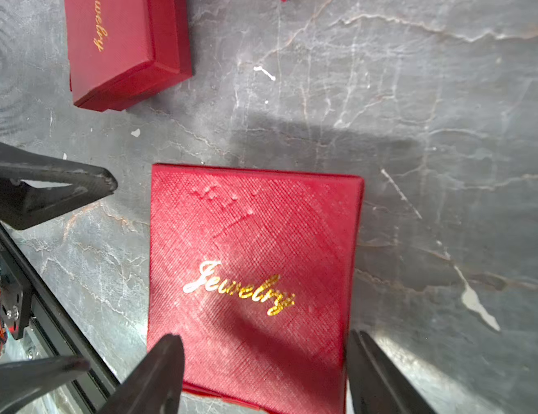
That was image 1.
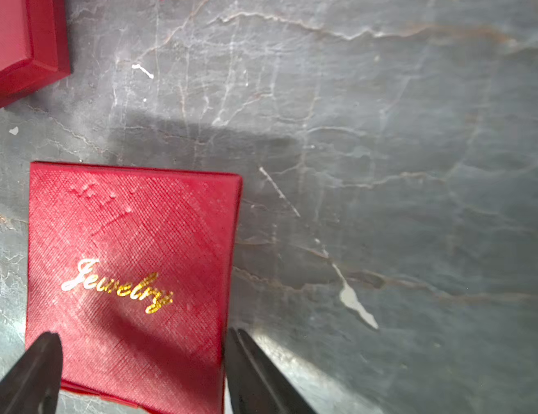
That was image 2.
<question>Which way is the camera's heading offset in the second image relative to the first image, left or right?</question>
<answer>right</answer>
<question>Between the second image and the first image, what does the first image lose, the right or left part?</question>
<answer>right</answer>
